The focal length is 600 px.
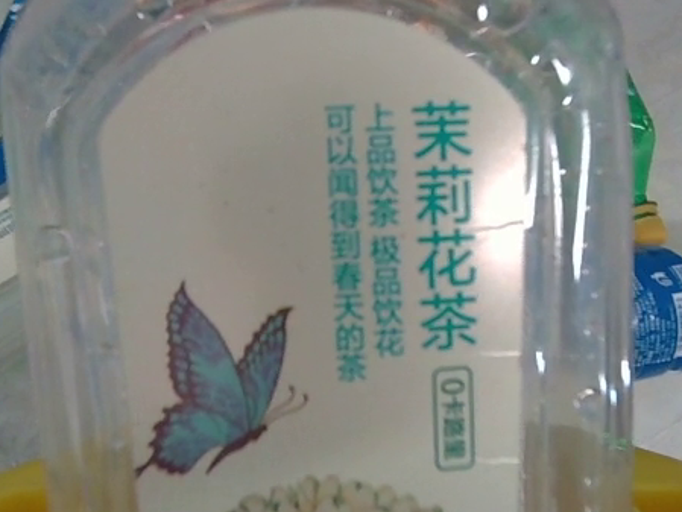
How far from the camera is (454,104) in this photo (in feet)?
0.17

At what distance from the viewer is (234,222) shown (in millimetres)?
51

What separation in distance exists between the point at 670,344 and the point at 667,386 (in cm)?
6.8

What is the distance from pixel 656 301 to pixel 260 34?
25.5 centimetres

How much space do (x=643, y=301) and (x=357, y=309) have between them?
0.24m

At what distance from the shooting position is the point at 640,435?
0.30 meters

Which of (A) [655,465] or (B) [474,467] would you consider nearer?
(B) [474,467]

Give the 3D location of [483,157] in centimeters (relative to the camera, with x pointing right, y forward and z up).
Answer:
(1.2, 5.1, 0.9)

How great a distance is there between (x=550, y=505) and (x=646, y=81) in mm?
421

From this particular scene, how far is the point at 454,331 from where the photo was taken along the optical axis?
0.173ft

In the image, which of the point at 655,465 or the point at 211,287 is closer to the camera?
the point at 211,287

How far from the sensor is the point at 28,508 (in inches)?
2.80

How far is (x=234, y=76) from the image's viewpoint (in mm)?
51

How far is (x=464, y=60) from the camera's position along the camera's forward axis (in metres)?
0.05

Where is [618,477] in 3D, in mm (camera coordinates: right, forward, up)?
(28, 60, -22)

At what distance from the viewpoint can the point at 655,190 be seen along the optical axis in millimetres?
365
